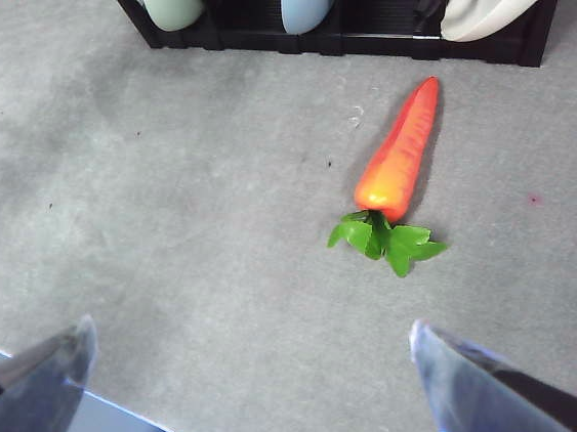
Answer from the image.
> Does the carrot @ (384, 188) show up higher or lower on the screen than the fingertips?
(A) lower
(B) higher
B
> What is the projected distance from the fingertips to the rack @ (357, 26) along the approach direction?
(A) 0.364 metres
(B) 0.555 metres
A
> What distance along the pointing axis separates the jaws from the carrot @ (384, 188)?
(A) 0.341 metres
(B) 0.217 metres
B
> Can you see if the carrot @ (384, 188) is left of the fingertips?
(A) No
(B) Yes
A
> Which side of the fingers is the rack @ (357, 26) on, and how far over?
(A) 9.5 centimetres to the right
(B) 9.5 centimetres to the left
A
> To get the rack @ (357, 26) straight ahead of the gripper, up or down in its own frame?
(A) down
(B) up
B
